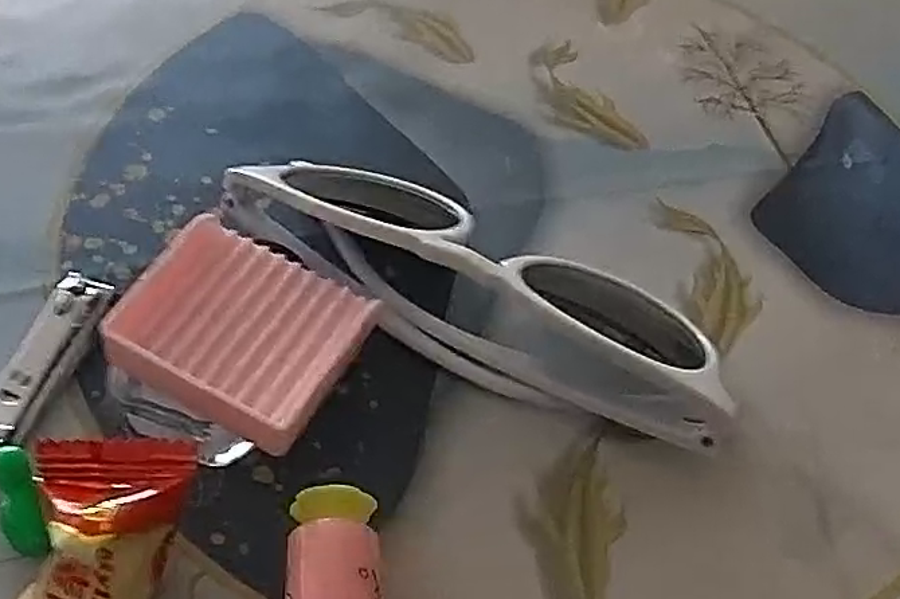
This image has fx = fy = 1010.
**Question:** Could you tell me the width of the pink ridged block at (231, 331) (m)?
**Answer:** 0.045

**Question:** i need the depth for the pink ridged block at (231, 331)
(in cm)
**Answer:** 19.4

